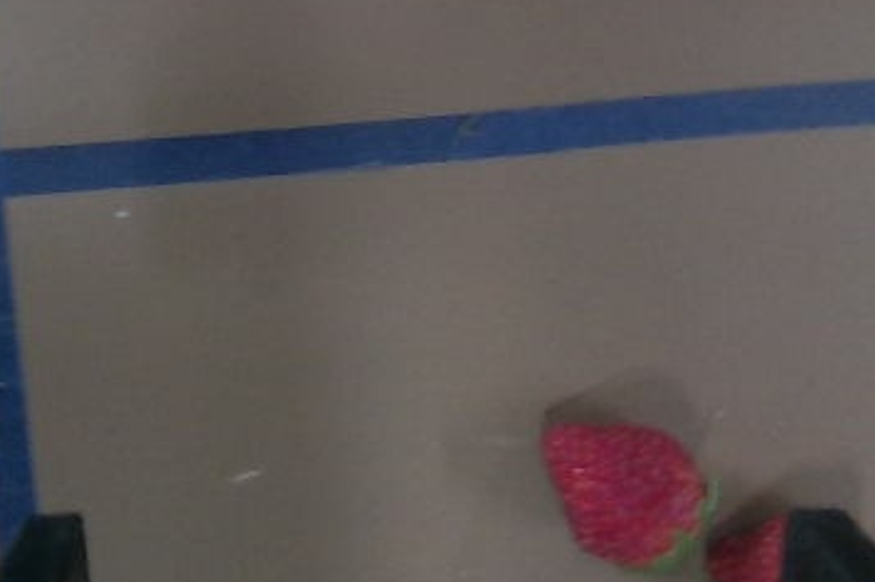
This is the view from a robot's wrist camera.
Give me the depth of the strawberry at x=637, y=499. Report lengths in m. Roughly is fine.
0.24 m

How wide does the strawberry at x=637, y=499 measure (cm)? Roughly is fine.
3 cm

